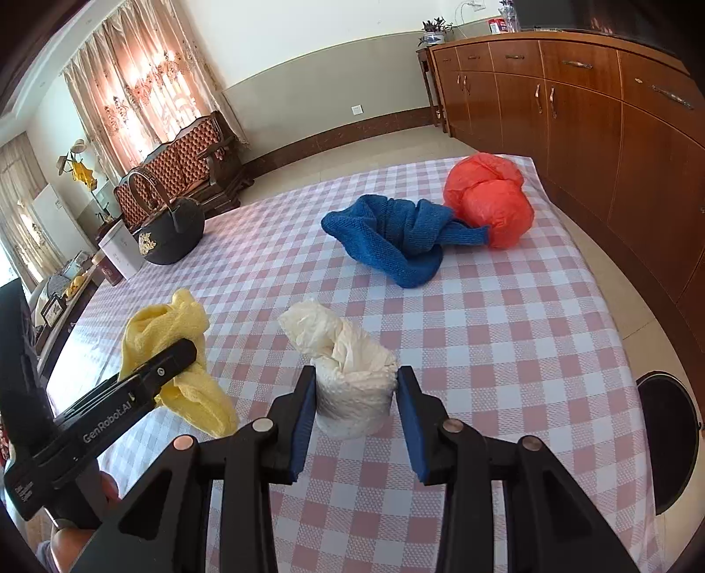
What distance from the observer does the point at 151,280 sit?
41.0 centimetres

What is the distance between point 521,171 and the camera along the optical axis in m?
0.289

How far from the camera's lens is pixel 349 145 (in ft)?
7.179

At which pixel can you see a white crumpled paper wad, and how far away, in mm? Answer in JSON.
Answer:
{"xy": [348, 374], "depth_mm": 104}

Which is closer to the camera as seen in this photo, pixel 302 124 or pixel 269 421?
pixel 269 421

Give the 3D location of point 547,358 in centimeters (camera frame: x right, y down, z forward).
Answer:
(11.4, 3.2, 12.9)

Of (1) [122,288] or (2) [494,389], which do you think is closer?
(2) [494,389]

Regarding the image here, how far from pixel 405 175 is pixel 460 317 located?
25.3 cm

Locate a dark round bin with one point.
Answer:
(674, 440)

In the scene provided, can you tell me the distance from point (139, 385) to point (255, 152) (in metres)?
2.695

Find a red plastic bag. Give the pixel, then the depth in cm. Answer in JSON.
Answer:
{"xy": [489, 198], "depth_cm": 17.8}

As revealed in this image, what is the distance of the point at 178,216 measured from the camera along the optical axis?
0.350 meters

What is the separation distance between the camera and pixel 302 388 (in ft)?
0.317

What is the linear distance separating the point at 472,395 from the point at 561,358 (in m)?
0.062

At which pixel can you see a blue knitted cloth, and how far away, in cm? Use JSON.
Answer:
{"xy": [397, 238], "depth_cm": 20.2}

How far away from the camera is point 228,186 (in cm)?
182.5

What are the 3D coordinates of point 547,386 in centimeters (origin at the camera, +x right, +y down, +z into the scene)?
(10.8, 4.6, 11.8)

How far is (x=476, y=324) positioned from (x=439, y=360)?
35mm

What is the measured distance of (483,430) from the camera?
11.8 centimetres

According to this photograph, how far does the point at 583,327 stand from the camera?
0.421ft

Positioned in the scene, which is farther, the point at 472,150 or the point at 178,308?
the point at 472,150

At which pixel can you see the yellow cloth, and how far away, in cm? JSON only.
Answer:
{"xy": [168, 321], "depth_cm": 15.7}
